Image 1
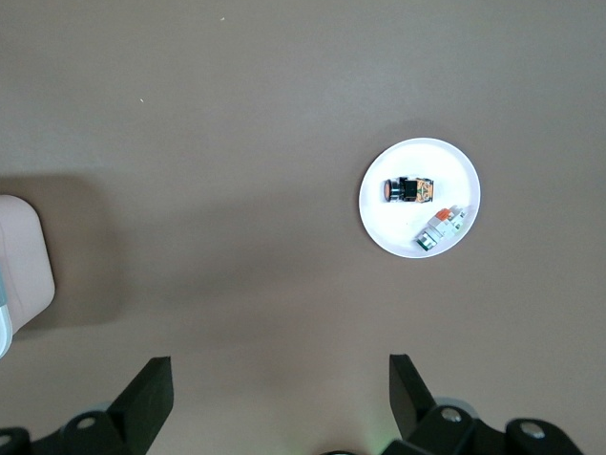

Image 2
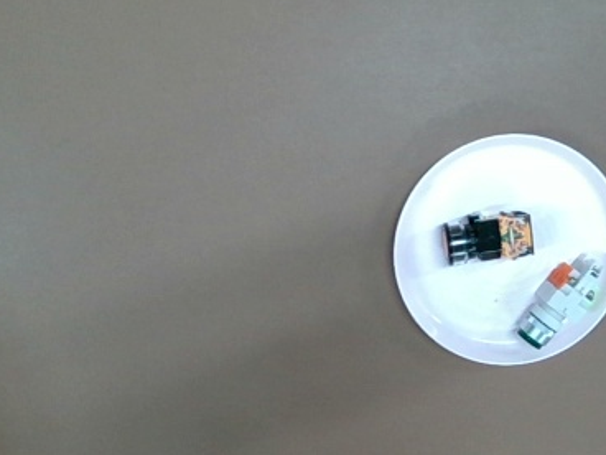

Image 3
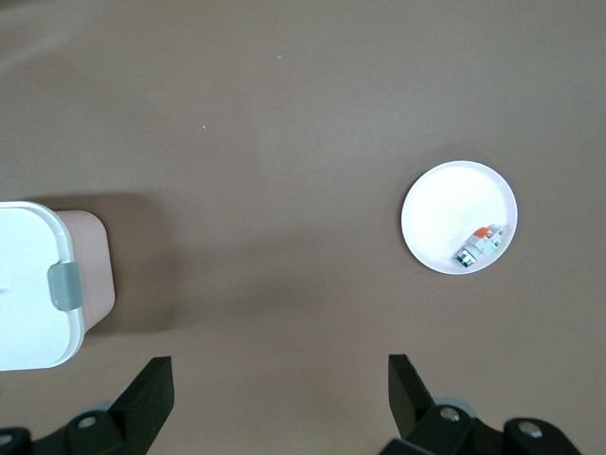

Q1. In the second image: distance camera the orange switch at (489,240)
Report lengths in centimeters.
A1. 47.8 centimetres

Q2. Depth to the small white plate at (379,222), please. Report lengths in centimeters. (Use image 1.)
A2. 58.2 centimetres

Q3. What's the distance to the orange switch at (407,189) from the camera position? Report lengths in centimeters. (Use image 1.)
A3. 54.6 centimetres

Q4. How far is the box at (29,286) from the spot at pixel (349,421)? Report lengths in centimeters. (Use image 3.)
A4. 56.4 centimetres

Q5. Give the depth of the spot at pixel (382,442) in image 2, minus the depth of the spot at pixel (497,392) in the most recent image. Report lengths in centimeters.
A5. -10.7 centimetres

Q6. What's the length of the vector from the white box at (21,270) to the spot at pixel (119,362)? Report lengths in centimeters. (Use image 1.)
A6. 23.0 centimetres

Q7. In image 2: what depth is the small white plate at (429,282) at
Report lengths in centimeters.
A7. 51.2 centimetres

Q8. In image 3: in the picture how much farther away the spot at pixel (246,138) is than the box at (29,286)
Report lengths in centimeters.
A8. 11.1 centimetres

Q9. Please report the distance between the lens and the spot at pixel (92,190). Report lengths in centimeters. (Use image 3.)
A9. 63.5 centimetres

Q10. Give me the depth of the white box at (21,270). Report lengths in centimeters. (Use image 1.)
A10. 52.0 centimetres

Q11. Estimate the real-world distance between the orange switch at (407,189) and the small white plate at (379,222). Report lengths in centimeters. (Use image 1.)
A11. 6.9 centimetres

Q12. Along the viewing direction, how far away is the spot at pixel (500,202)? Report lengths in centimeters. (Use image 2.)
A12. 49.8 centimetres

